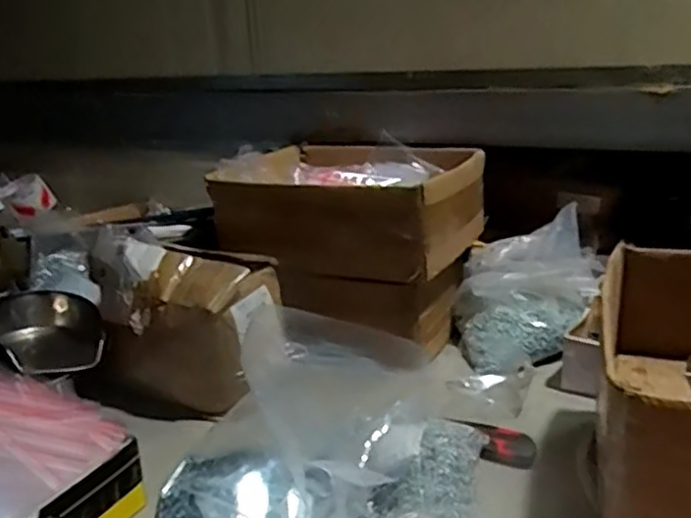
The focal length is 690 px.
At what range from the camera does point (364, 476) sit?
460 mm

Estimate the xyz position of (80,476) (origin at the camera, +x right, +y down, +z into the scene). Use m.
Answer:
(-0.217, 0.178, 0.570)

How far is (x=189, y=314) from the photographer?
0.75 metres

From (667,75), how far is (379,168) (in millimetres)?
391

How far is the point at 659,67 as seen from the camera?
2.769ft

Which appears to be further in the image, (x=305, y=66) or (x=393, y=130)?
(x=305, y=66)

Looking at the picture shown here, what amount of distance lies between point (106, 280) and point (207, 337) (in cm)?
15.7

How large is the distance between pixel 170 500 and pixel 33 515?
0.10 m

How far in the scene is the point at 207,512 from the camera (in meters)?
0.54

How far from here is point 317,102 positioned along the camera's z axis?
109.0 cm

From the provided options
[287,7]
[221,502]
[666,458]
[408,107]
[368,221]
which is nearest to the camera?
[666,458]

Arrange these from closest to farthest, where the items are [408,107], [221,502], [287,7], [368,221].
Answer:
[221,502] → [368,221] → [408,107] → [287,7]

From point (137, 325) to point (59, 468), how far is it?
0.748 ft

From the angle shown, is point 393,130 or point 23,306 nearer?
point 23,306

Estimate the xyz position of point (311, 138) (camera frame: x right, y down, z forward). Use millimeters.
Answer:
(-54, -193, 1116)

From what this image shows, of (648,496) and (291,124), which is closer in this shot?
(648,496)

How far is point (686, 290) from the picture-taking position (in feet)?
2.24

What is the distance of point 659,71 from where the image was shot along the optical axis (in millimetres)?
845

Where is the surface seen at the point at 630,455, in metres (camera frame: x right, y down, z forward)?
(0.180, 0.125, 0.439)

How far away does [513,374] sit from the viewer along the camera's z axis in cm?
83.3

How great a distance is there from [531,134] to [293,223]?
0.39 metres

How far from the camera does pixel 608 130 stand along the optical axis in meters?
0.95

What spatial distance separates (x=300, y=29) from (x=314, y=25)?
0.03m
